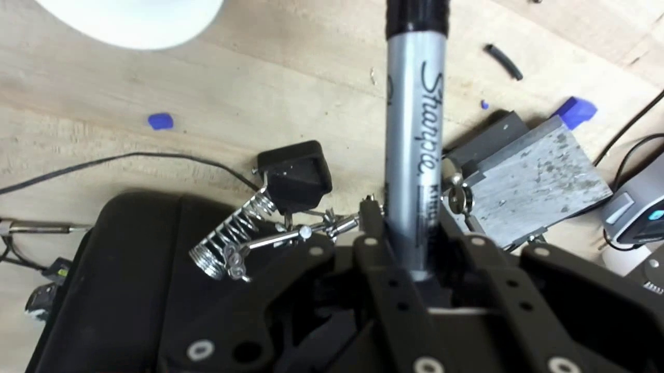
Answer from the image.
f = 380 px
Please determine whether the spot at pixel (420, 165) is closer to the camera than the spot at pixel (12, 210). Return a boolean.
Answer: true
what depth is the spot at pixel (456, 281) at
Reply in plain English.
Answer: 0.137 m, roughly.
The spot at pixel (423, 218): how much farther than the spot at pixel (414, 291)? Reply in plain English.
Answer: Something like 0.046 m.
